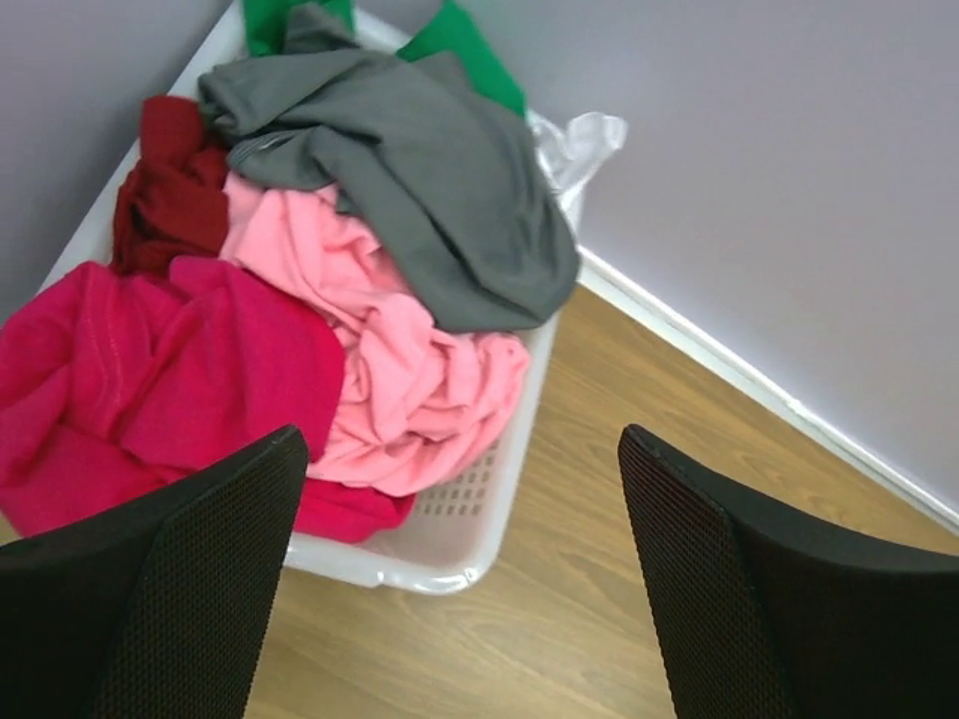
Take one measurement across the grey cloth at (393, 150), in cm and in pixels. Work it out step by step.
Real span ~ 22.7 cm
Endpoints: (271, 57), (572, 288)
Span in pixels = sqrt((572 - 271)**2 + (288 - 57)**2) = 379 px
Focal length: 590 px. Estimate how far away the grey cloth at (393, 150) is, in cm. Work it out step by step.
Depth = focal length * real span / span in pixels = 590 * 22.7 / 379 = 35.3 cm
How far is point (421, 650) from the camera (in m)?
0.401
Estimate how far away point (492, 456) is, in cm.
36.0
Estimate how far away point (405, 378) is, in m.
0.316
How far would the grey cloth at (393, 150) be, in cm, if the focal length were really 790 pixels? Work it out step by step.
Depth = focal length * real span / span in pixels = 790 * 22.7 / 379 = 47.3 cm
